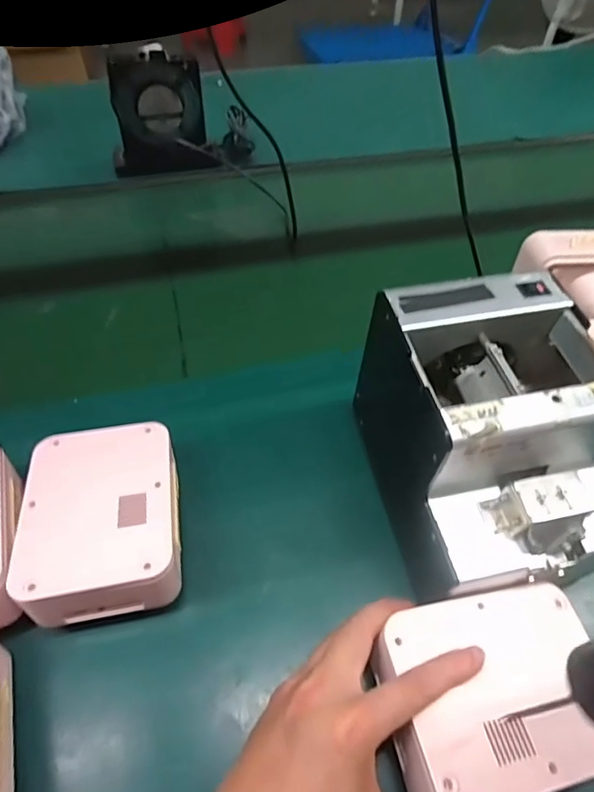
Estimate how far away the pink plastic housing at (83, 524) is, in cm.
35.8
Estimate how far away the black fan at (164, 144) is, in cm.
69.6
